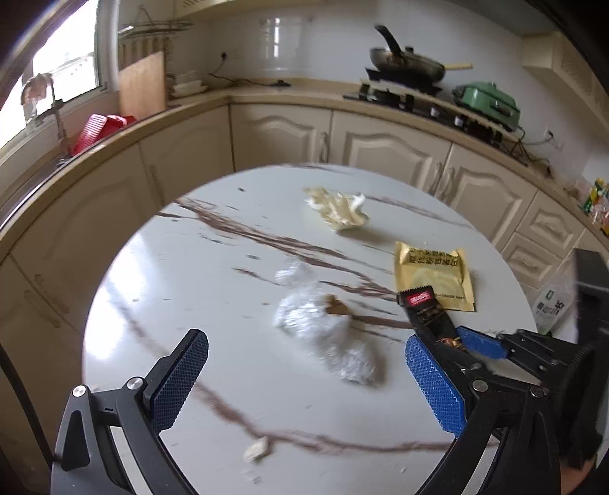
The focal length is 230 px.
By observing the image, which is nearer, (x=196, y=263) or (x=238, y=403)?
(x=238, y=403)

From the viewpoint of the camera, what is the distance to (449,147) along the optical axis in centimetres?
64.9

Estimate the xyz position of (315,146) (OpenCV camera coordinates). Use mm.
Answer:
(43, -466, 836)

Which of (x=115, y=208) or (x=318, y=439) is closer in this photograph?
(x=318, y=439)

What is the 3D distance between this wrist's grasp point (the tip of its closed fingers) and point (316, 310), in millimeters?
87

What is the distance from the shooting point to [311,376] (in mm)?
184

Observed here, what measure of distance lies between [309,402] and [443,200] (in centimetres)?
91.9

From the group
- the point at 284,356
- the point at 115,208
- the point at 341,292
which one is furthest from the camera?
the point at 115,208

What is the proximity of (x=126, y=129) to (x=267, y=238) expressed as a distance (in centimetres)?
60.3

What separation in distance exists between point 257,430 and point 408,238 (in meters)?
0.298

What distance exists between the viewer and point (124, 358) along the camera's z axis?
16.8cm

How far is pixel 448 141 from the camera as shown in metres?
0.634

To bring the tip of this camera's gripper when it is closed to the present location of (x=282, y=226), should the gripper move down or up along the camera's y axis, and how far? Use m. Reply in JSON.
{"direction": "up", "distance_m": 0.088}

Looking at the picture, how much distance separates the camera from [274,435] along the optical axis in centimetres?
14.7

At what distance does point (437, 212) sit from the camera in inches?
14.60

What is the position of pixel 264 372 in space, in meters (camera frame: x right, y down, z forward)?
(-0.034, 0.089, 0.183)

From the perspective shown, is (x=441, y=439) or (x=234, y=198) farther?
(x=234, y=198)

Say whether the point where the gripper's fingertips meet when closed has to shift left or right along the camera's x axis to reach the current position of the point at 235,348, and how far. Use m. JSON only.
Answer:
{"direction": "left", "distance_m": 0.061}

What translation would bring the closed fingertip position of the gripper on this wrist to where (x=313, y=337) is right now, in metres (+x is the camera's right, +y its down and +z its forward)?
(0.008, 0.028, 0.073)

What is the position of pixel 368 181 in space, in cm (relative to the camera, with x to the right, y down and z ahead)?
(12.3, -16.4, 42.2)

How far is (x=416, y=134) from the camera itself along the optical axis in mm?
665

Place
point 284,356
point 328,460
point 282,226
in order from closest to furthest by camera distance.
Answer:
1. point 328,460
2. point 284,356
3. point 282,226

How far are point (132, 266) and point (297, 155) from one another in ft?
2.657

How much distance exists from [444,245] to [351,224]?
0.151 m

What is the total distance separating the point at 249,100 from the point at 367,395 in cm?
99.9

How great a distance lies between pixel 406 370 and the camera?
0.187m

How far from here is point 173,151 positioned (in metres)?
0.618
